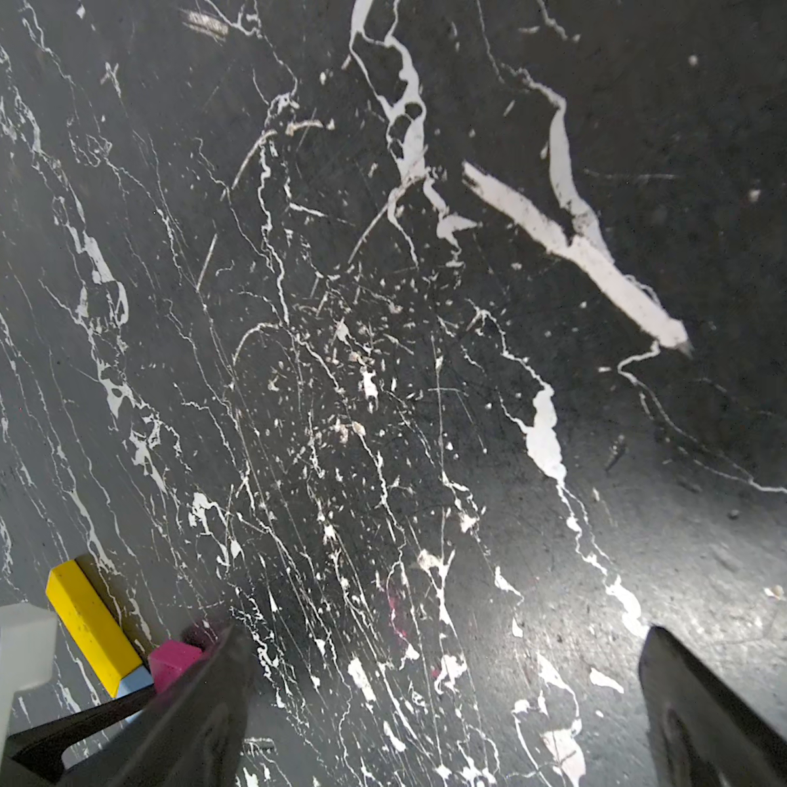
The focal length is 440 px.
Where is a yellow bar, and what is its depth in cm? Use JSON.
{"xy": [80, 608], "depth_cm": 29.7}
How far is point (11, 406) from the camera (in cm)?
31.9
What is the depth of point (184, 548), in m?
0.248
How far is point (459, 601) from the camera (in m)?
0.169
